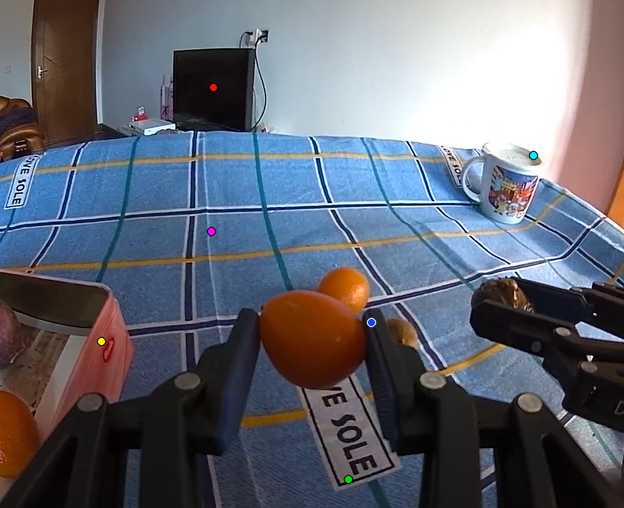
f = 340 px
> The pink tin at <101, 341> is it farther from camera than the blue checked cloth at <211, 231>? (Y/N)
N.
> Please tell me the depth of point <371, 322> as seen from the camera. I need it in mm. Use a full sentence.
Measured from the camera, point <371, 322> is 111 mm away.
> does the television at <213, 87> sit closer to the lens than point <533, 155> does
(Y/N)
N.
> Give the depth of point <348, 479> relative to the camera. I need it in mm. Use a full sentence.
The depth of point <348, 479> is 136 mm.
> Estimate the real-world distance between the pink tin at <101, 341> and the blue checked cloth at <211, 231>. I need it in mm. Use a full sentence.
As the crow flies, the pink tin at <101, 341> to the blue checked cloth at <211, 231> is 185 mm.
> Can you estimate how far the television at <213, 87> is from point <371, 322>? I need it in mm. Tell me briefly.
Straight-line distance, point <371, 322> to the television at <213, 87>: 1824 mm.
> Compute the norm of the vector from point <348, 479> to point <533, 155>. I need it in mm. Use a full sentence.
Going straight from point <348, 479> to point <533, 155> covers 480 mm.
